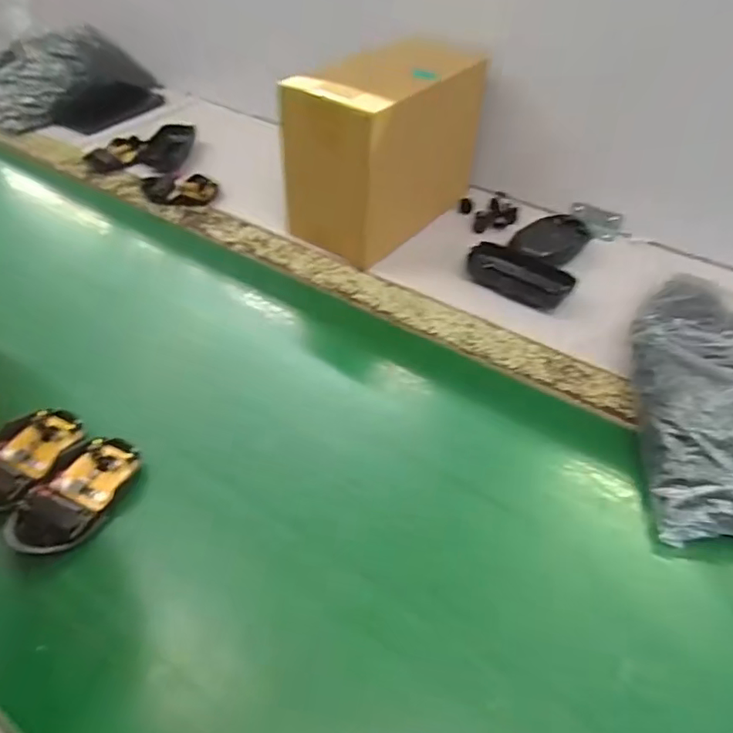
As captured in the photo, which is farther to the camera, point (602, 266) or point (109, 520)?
point (602, 266)

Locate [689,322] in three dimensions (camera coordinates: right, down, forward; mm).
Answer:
(284, -39, 493)

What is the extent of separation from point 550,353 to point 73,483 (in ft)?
1.330

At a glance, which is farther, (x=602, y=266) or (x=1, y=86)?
(x=1, y=86)

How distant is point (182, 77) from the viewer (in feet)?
3.782

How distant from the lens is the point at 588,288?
0.555m

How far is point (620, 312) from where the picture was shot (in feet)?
1.787

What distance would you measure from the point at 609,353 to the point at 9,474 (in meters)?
0.509

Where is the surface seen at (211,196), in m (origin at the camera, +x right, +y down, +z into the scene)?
(-0.195, -0.213, 0.705)

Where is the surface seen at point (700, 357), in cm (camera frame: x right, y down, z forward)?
(26.4, -0.7, 44.4)

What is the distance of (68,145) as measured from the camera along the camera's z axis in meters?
0.819

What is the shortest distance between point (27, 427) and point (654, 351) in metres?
0.506

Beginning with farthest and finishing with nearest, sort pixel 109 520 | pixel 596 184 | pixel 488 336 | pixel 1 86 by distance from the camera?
pixel 1 86, pixel 596 184, pixel 488 336, pixel 109 520

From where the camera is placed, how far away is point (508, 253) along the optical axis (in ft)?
1.975

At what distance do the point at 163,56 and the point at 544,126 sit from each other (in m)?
0.832

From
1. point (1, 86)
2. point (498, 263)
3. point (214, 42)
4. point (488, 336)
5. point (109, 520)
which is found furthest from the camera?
point (214, 42)

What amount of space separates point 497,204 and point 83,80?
2.267ft

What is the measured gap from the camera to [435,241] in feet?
2.055

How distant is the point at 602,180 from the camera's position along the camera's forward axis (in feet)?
2.201

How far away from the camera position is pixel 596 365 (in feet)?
1.654

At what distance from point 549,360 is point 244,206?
1.399 ft

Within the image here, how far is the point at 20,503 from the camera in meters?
0.393

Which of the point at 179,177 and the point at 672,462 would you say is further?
the point at 179,177
